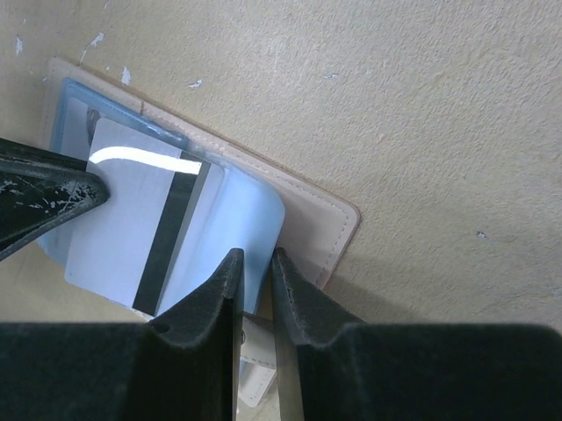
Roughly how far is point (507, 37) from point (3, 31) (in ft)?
0.726

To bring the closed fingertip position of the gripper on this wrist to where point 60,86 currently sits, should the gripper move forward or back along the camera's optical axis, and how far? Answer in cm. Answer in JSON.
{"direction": "forward", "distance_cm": 2.9}

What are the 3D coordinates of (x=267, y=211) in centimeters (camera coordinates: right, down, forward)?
(-0.5, 0.1, 14.4)

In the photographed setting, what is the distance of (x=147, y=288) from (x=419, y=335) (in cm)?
16.2

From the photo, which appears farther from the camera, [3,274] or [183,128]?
[3,274]

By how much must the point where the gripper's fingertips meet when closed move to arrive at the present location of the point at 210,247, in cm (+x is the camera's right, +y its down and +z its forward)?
(-2.0, -0.2, 0.9)

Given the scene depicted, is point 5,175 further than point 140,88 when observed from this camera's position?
No

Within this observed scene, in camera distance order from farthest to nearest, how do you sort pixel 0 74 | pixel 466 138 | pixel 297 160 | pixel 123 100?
pixel 0 74 > pixel 123 100 > pixel 297 160 > pixel 466 138

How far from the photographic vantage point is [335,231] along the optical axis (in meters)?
0.143

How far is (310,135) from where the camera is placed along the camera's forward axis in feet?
0.452

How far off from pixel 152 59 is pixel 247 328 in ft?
0.388

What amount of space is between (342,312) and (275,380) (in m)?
0.103

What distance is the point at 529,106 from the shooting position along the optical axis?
11.2cm

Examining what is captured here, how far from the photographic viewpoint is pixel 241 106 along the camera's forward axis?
0.145m

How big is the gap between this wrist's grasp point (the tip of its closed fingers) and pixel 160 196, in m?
0.049

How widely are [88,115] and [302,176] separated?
10.3 centimetres

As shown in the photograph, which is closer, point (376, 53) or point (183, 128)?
point (376, 53)

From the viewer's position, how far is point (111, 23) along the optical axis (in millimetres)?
159

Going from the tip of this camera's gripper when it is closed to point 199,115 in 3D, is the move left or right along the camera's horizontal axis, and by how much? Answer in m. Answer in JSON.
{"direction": "left", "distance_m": 0.023}

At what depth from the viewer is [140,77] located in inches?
6.29

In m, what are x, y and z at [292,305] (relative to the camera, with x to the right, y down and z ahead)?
(0.003, 0.022, 0.089)

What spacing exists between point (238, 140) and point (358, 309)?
8.0 centimetres

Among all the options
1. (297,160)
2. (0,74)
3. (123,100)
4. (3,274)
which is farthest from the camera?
(3,274)

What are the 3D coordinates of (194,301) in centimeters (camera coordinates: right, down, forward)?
(-2.1, 2.2, 9.1)

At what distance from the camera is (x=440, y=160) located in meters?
0.124

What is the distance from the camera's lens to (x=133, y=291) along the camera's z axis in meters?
0.178

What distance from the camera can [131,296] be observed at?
17.9cm
